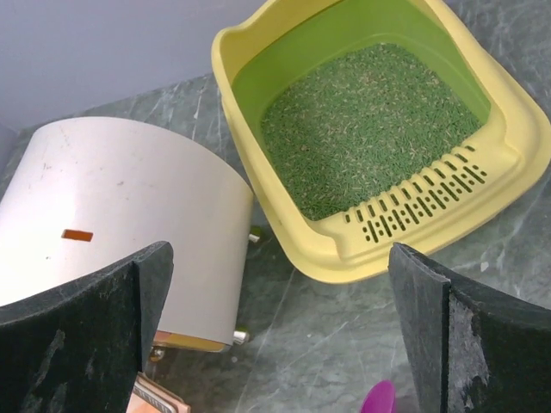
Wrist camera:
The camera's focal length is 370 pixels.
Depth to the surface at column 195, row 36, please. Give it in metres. 0.617 metres
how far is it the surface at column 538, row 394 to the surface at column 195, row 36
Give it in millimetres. 662 millimetres
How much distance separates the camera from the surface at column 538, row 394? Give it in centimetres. 5.9 centimetres
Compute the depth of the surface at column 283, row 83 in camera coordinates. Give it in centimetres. 55.8 centimetres
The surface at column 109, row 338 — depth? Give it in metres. 0.103 metres
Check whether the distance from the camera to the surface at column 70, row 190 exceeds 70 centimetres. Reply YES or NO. NO
